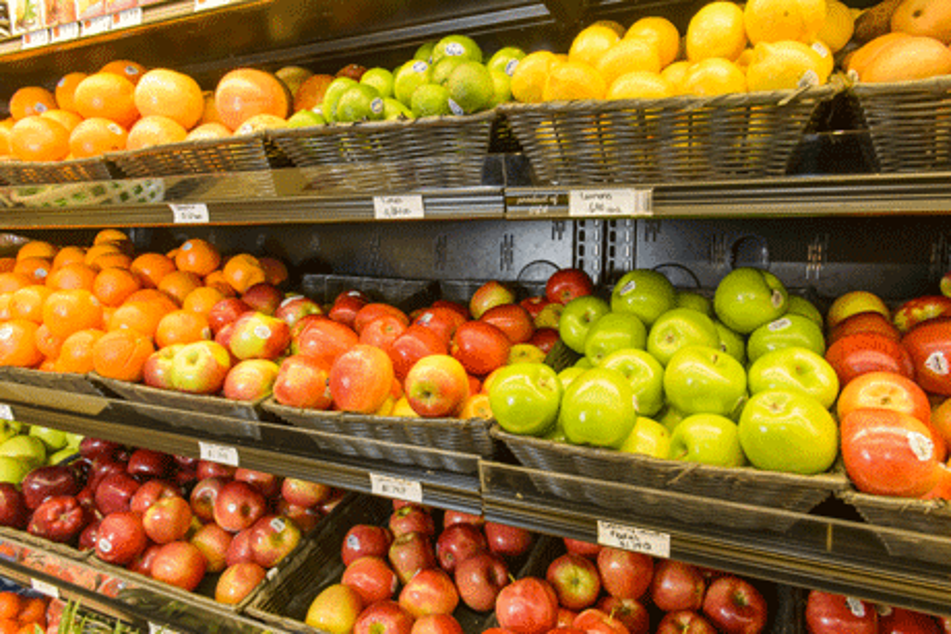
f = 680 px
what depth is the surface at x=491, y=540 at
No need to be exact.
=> About 35 inches.
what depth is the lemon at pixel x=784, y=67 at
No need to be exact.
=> About 22 inches.
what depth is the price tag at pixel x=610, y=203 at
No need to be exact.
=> About 24 inches.
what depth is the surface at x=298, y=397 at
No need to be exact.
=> About 29 inches.
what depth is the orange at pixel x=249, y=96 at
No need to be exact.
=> About 35 inches.
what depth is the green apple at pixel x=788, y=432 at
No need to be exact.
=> About 21 inches.
